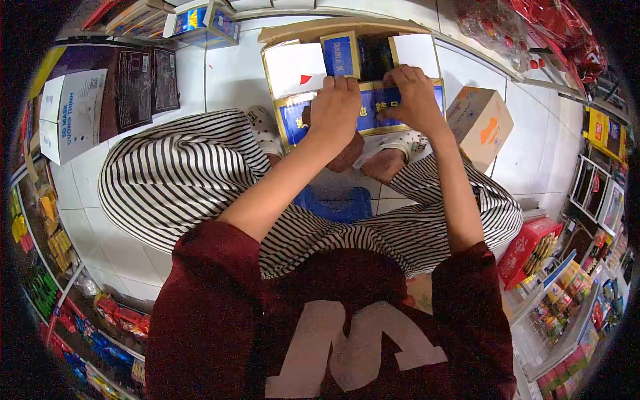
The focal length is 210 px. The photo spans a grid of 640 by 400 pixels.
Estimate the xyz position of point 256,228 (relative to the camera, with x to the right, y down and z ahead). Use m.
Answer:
(-0.078, 0.031, 0.217)

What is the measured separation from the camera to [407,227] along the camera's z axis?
0.381 meters

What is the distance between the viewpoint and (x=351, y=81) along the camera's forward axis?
26.4cm

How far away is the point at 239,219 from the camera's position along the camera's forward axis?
20.6 centimetres

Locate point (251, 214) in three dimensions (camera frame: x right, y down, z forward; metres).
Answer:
(-0.081, 0.014, 0.210)

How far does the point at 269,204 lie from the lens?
0.218 metres

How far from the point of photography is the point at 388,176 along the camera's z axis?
0.457 meters

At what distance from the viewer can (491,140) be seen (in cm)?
41.0

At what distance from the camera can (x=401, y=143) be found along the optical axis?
0.472 meters

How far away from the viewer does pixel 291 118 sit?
315mm

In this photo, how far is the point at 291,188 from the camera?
228 mm
